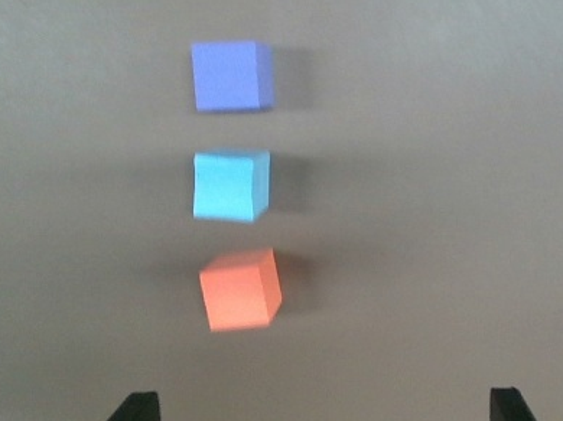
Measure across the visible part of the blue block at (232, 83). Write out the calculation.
Real size ≈ 6.1 cm
Edges: (231, 43), (234, 110)
Size in the image = √((234 - 231)² + (110 - 43)²) = 67 px
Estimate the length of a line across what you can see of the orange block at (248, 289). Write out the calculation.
Real size ≈ 7.7 cm
Edges: (204, 296), (278, 285)
Size in the image = √((278 - 204)² + (296 - 285)²) = 75 px
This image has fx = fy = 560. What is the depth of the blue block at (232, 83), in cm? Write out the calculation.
Depth = focal length × real size / size in the image = 560 × 6.1 / 67 = 51.0 cm
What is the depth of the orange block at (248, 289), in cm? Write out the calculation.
Depth = focal length × real size / size in the image = 560 × 7.7 / 75 = 57.5 cm
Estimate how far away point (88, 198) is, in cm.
61.2
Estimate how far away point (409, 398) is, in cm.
63.4
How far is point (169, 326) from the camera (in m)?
0.64
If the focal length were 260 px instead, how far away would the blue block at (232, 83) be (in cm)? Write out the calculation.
Depth = focal length × real size / size in the image = 260 × 6.1 / 67 = 23.7 cm
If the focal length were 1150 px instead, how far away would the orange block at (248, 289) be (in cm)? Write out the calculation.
Depth = focal length × real size / size in the image = 1150 × 7.7 / 75 = 118.1 cm
